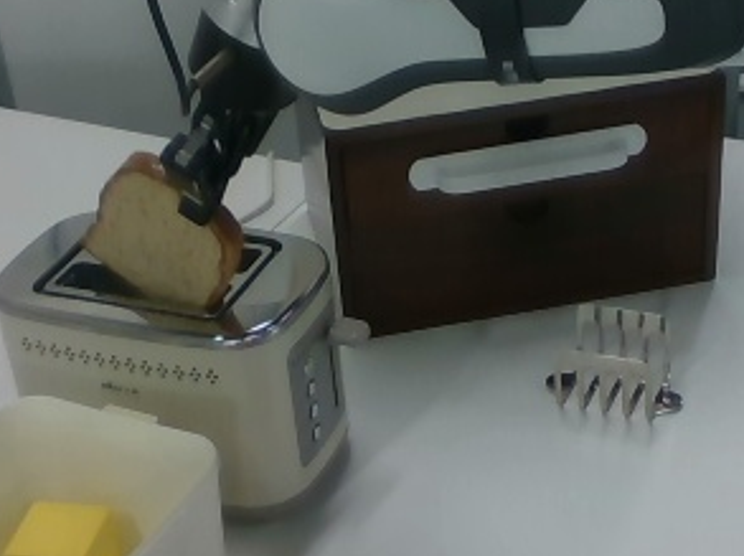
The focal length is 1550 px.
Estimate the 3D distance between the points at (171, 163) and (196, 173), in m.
0.018
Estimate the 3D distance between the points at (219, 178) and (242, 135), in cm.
4.8
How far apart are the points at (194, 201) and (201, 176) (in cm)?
6.4
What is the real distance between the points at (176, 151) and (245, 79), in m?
0.066
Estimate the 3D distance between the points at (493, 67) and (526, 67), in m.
0.017
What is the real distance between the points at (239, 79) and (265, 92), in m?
0.018
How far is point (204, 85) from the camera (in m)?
0.953
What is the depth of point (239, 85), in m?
0.940
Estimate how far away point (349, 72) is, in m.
0.764
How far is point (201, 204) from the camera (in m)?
1.043
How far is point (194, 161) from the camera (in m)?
0.962
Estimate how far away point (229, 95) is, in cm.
94.8
